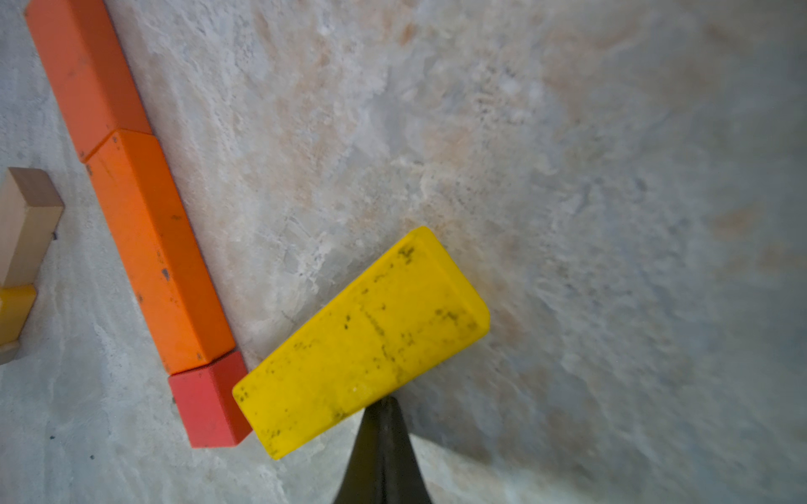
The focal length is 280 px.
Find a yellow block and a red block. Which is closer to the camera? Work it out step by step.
Yellow block: pixel (362, 344), depth ≈ 8.0 cm
Red block: pixel (210, 401), depth ≈ 11.0 cm
Comparison: 8.0 < 11.0
Closer to the camera: yellow block
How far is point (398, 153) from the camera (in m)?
0.084
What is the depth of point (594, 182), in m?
0.068
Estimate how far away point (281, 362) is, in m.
0.093
